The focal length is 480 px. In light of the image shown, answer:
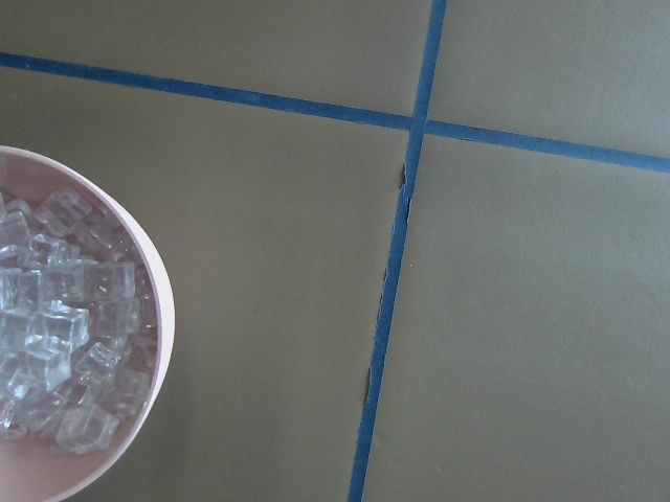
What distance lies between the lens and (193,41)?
0.353 meters

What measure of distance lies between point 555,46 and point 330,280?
0.769 feet

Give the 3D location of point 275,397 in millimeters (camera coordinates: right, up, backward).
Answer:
(-44, -109, -355)

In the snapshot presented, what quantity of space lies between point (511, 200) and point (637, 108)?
11.2 cm

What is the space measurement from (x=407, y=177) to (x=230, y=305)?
16.0cm

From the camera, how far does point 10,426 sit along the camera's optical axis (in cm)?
30.1

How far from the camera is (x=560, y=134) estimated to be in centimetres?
34.9

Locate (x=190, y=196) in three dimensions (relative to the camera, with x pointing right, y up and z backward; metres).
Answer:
(-0.107, 0.039, -0.354)

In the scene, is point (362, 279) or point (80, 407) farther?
point (362, 279)

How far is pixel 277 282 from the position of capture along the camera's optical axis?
35.4 centimetres

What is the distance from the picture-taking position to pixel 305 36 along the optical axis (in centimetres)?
35.1

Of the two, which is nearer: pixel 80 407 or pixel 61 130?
pixel 80 407

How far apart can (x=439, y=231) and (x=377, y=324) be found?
0.081m

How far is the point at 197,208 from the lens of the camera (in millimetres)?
354

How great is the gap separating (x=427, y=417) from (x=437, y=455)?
1.12 inches

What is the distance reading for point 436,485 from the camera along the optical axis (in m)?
0.353

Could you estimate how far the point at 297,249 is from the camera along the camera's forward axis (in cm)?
35.3

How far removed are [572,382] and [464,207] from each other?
14.9 cm

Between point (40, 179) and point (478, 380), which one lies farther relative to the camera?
point (478, 380)

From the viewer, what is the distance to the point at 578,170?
349 millimetres

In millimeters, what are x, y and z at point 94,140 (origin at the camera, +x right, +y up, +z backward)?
(-177, 80, -355)
